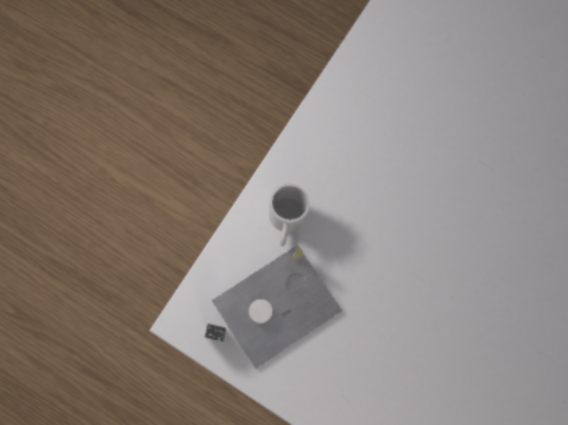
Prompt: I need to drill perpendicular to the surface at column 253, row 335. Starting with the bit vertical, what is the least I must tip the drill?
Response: 0°

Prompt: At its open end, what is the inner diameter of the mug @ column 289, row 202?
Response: 6.3 centimeters

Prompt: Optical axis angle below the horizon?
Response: 75°

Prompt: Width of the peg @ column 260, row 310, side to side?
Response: 4.2 centimeters

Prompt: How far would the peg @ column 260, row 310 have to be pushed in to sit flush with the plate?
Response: 2.4 centimeters

